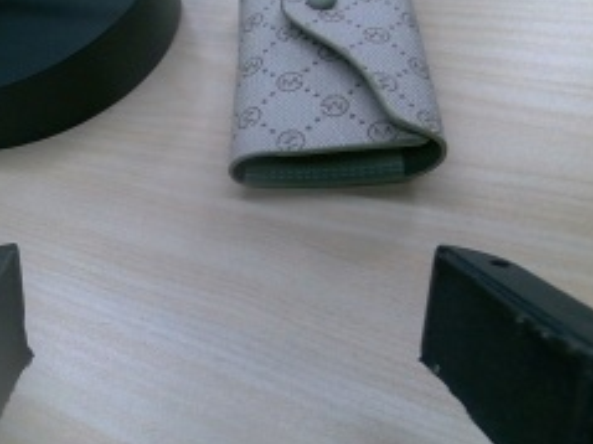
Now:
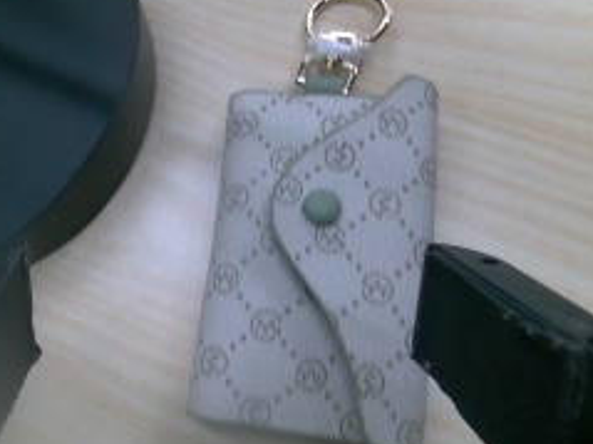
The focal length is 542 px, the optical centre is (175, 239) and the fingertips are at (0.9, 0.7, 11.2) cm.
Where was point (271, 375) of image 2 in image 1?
[300, 112]
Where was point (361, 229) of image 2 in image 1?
[354, 8]
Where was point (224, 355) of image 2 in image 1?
[257, 109]
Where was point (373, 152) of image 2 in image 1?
out of view
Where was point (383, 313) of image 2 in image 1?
[385, 47]
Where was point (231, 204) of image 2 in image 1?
[250, 26]
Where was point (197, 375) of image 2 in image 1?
[235, 132]
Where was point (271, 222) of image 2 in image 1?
[284, 13]
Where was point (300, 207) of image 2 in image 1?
[305, 2]
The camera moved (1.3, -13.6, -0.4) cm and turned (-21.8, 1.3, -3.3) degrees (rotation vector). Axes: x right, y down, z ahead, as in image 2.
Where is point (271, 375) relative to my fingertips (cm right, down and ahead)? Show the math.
Same point in image 1: (300, 112)
Lens distortion: small
With the camera's turn undone = (300, 112) rotated by (21.8, -1.3, 3.3) degrees = (324, -129)
Disparity in y = -129 - 375 = -504 px
Pixels from centre = -129 - 239 = -368 px
Depth = (focal length · move down - pixels from centre · move ahead) / disparity = (542 · (-13.6) - (-368) · (-0.4)) / (-504) = (-7371.2 - 147.2) / (-504) = -7518.4 / (-504) = 14.9 cm
Right of the camera = (x - centre x) · depth / focal length = (271 - 175) · 14.9 / 542 = 2.6 cm
Down from the camera = (y - centre y) · depth / focal length = (375 - 239) · 14.9 / 542 = 3.7 cm
Offset = (right, down, depth) - fingertips = (2.6, 3.7, 14.9) - (0.9, 0.7, 11.2) = (1.7, 3.0, 3.7) cm
Between the fingers? no
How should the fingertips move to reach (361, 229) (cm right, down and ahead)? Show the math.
Same point in image 1: (354, 8)
Lens distortion: small
With the camera's turn undone = (354, 8) rotated by (21.8, -1.3, 3.3) degrees = (414, -281)
Disparity in y = -281 - 229 = -510 px
Pixels from centre = -281 - 239 = -520 px
Depth = (focal length · move down - pixels from centre · move ahead) / disparity = (542 · (-13.6) - (-520) · (-0.4)) / (-510) = (-7371.2 - 208) / (-510) = -7579.2 / (-510) = 14.9 cm
Right of the camera = (x - centre x) · depth / focal length = (361 - 175) · 14.9 / 542 = 5.1 cm
Down from the camera = (y - centre y) · depth / focal length = (229 - 239) · 14.9 / 542 = -0.3 cm
Offset = (right, down, depth) - fingertips = (5.1, -0.3, 14.9) - (0.9, 0.7, 11.2) = (4.2, -1.0, 3.7) cm
Between the fingers? no
